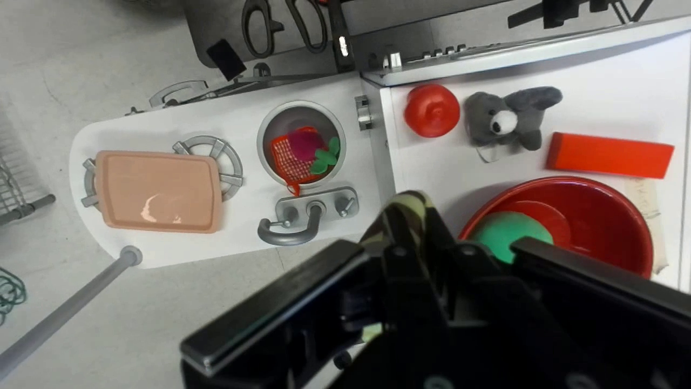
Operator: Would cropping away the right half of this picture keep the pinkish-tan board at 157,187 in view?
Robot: yes
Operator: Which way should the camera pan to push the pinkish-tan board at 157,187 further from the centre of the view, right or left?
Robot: right
